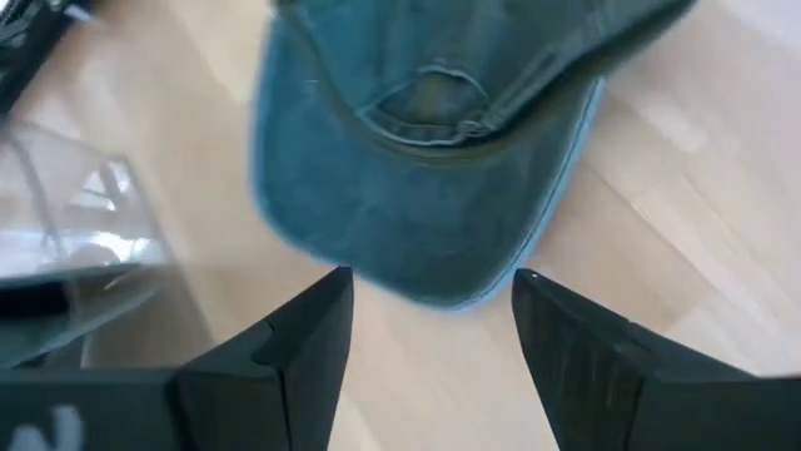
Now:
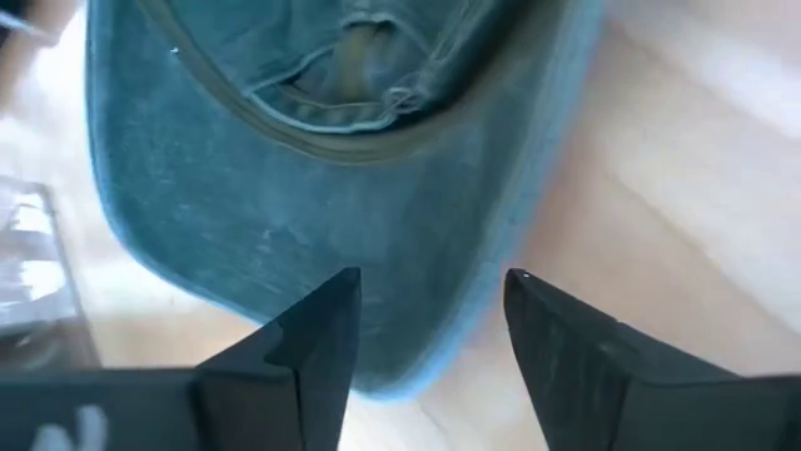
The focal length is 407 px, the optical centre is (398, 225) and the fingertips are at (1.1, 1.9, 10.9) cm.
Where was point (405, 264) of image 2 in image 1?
[472, 233]
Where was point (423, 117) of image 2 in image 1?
[484, 139]
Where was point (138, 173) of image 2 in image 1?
[276, 165]
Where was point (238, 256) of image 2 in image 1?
[341, 224]
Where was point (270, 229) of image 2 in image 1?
[368, 206]
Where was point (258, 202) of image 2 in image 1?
[359, 187]
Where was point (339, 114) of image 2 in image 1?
[421, 132]
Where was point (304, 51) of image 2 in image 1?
[391, 84]
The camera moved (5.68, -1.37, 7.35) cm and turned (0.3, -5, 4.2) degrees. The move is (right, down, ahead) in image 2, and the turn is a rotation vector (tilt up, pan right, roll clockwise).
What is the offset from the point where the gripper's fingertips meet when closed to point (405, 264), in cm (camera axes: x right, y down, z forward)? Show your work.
In image 1: (472, 233)
Lens distortion: small
With the camera's turn undone = (472, 233) rotated by (-0.3, 5, -4.2) degrees = (510, 228)
Disparity in x = 510 - 405 = 105 px
Pixels from centre = 510 - 398 = 112 px
Depth = (focal length × move right - pixels from centre × move ahead) / disparity = (407 × 5.68 - 112 × 7.35) / 105 = (2311.76 - 823.2) / 105 = 1488.56 / 105 = 14.2 cm
Right of the camera = (x - centre x) × depth / focal length = (405 - 398) × 14.2 / 407 = 0.2 cm
Down from the camera = (y - centre y) × depth / focal length = (264 - 225) × 14.2 / 407 = 1.4 cm
Offset = (right, down, depth) - fingertips = (0.2, 1.4, 14.2) - (1.1, 1.9, 10.9) = (-0.9, -0.5, 3.3) cm
Between the fingers? no
